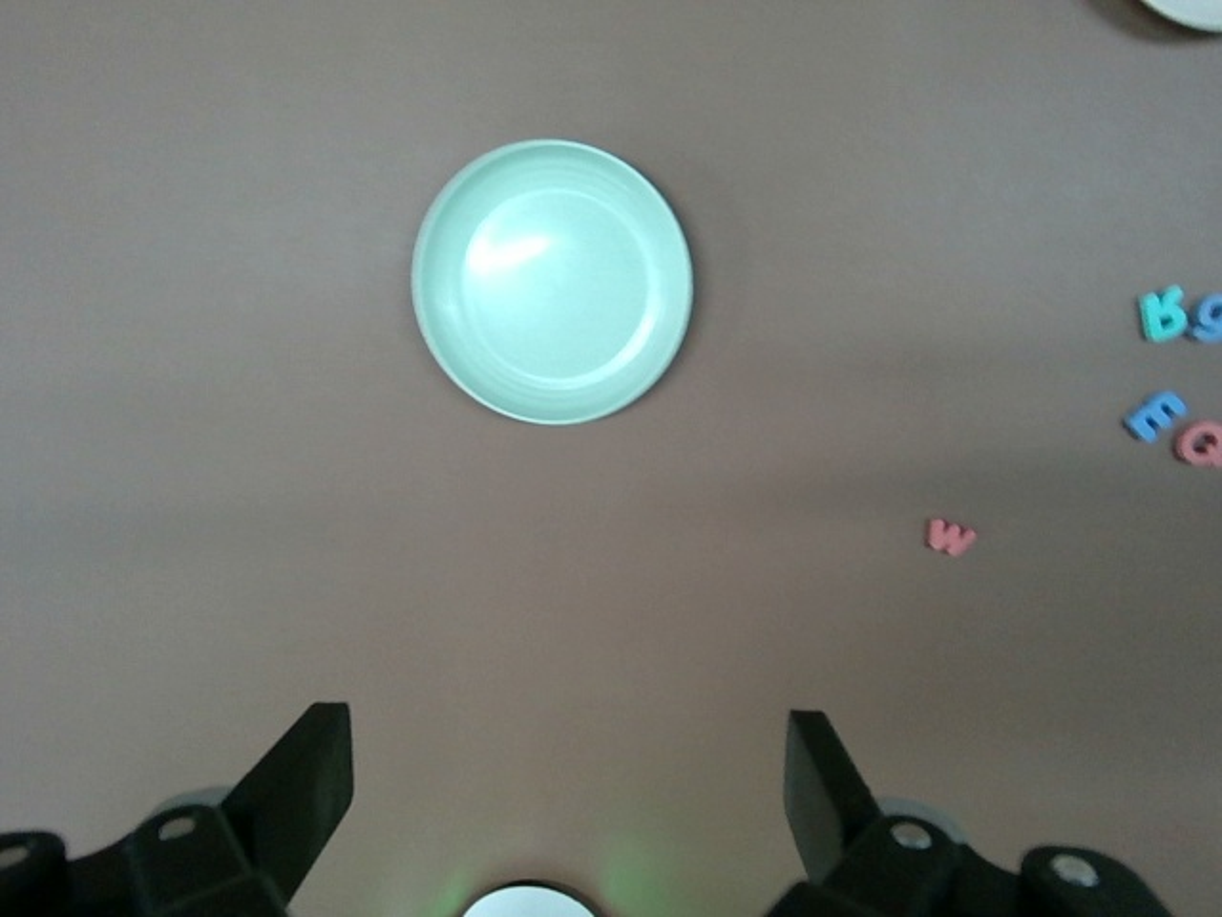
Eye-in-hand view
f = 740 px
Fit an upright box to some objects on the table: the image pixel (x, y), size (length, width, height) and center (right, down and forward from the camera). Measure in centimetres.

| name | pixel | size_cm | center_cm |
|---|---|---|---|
| mint green plate | [552, 281] | [19.8, 19.6, 2.2] | [-4.3, -12.6, 54.9] |

